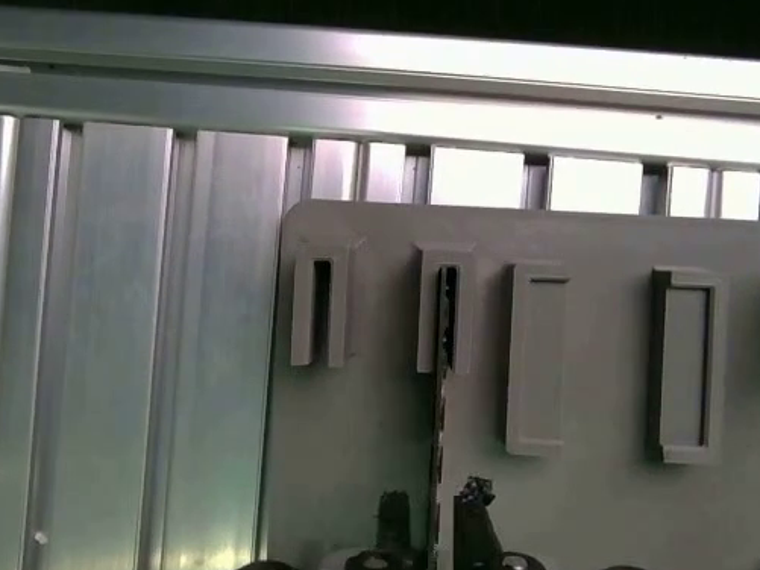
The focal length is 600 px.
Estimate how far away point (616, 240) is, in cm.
19.3
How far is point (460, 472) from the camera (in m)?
0.193
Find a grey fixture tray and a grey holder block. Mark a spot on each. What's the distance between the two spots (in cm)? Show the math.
Grey fixture tray: at (633, 414), depth: about 19.3 cm
Grey holder block: at (687, 294), depth: about 18.4 cm
Difference in the image plane: about 4.2 cm
Depth difference = 19.3 - 18.4 = 0.9 cm
Distance = sqrt(difference in the image plane^2 + depth difference^2) = sqrt(4.2^2 + 0.9^2) = 4.3 cm
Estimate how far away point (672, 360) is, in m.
0.184
